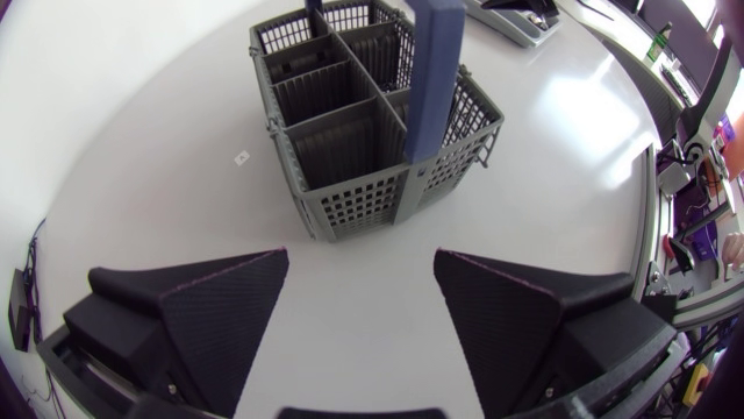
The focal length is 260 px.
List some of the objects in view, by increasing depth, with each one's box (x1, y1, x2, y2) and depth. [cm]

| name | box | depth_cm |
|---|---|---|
| gray plastic cutlery basket | [250, 0, 503, 241] | 20.9 |
| gray plastic tray | [463, 0, 560, 48] | 41.7 |

